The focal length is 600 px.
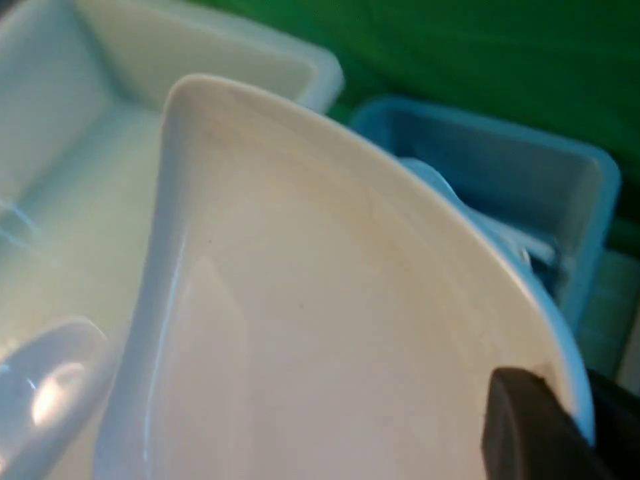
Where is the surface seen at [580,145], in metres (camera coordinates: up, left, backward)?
(0.070, -0.191, -0.448)

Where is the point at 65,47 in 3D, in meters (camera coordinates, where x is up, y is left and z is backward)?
(0.226, 0.300, -0.720)

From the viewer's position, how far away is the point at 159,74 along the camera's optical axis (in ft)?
2.240

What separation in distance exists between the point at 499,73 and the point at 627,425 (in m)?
0.400

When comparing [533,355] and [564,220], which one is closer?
[533,355]

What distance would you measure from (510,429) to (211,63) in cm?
56.5

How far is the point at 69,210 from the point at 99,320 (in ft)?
0.526

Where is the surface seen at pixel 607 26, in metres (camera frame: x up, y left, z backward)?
(0.129, -0.173, -0.369)

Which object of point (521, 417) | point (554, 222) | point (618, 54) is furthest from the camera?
point (554, 222)

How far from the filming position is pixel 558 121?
1.485 feet

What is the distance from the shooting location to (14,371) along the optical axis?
562mm

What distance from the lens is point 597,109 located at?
426 millimetres

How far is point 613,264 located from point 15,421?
20.37 inches

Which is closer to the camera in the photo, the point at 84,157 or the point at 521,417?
the point at 521,417

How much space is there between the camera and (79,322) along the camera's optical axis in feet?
1.914

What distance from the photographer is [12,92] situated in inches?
27.17

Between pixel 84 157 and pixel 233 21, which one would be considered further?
pixel 84 157

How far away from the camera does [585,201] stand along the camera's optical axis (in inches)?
17.76

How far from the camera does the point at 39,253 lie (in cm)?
65.2

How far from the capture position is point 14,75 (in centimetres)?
68.5

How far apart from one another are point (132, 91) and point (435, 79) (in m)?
0.425

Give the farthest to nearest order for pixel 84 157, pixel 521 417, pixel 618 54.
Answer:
pixel 84 157, pixel 618 54, pixel 521 417

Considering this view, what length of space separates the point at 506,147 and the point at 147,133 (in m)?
0.433
